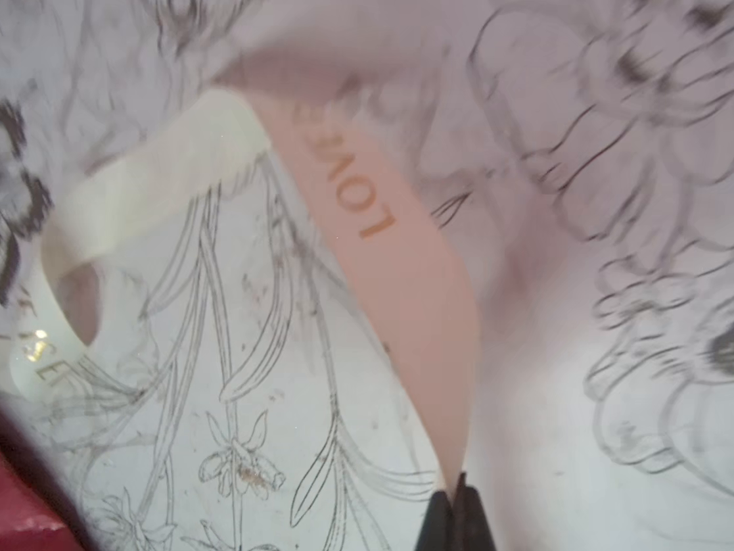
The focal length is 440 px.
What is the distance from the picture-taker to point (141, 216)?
0.186 meters

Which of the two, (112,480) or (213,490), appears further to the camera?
(112,480)

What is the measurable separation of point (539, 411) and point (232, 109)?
13.8 cm

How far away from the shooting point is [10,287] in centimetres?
22.5

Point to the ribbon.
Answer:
(377, 200)

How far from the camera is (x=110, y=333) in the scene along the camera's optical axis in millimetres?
206

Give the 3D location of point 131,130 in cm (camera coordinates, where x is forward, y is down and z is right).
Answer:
(18.0, -5.0, -8.2)

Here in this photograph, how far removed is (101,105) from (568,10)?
16.6 cm

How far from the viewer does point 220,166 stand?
0.166 meters

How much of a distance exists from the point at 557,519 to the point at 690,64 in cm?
13.3

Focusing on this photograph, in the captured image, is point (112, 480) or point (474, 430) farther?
point (112, 480)

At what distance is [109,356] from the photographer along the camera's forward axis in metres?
0.208

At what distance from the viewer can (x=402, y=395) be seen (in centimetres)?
15.3

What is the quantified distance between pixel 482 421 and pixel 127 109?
16.3cm

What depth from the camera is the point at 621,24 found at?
10.4cm

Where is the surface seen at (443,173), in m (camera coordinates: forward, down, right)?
(0.132, -0.029, 0.024)

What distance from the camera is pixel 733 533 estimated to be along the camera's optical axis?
0.376 feet

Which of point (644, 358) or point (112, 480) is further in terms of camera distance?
point (112, 480)
